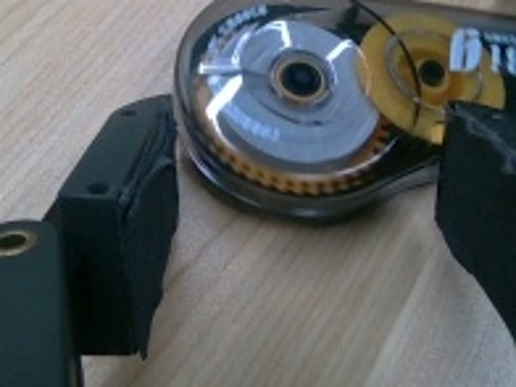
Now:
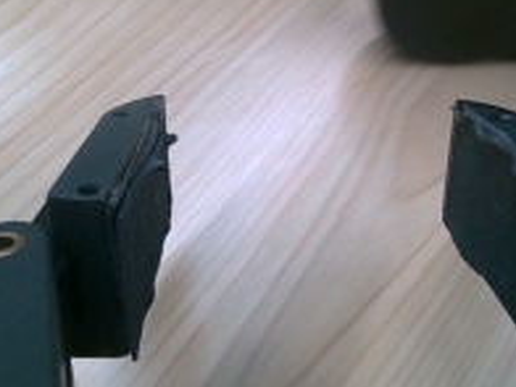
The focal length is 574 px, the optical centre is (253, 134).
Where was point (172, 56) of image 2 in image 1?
out of view
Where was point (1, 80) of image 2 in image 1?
out of view
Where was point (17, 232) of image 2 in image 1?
on the gripper
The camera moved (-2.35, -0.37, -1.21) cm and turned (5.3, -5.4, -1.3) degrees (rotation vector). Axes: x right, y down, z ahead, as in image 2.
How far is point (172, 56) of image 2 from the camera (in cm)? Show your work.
In image 1: out of view, so can't triangulate
Depth ≈ 15.0 cm
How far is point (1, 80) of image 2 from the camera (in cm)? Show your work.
In image 1: out of view, so can't triangulate
Depth ≈ 14.4 cm
